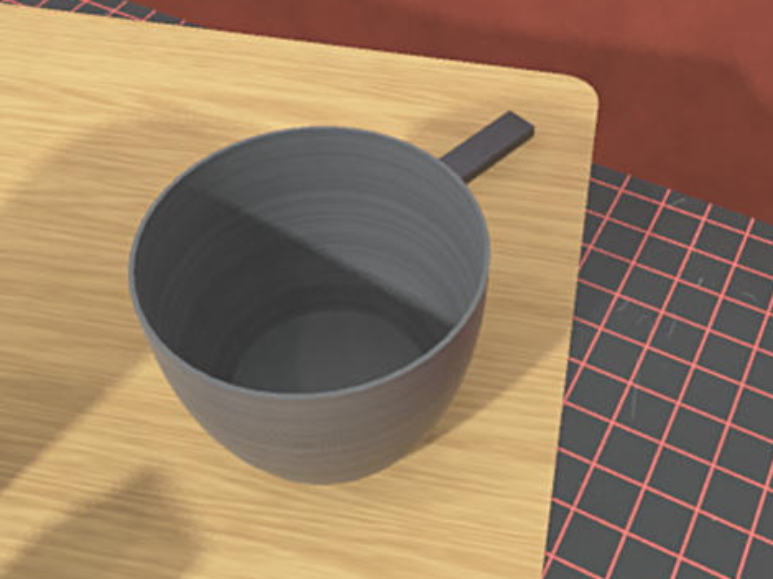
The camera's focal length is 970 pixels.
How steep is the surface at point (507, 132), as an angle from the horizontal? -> approximately 1 degree
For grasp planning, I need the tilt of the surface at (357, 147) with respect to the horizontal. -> approximately 89 degrees
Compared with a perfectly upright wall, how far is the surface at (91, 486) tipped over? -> approximately 90 degrees
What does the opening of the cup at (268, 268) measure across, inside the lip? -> approximately 8.3 centimeters
